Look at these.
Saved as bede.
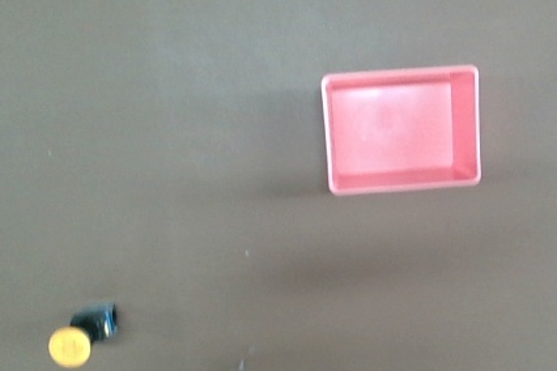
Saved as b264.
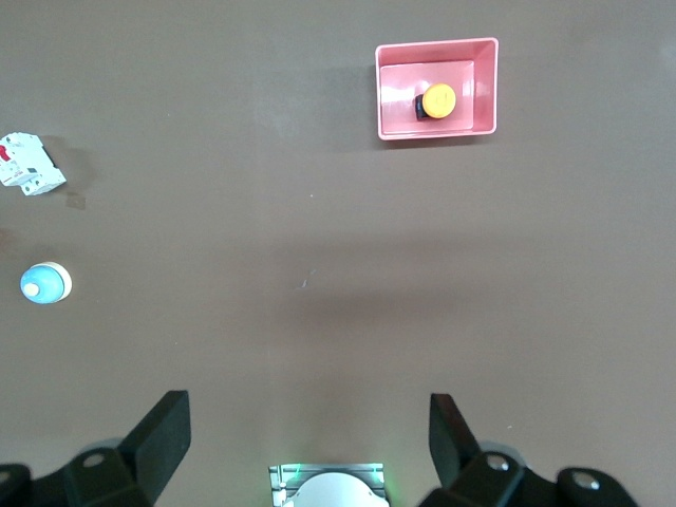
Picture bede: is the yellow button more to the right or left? Left
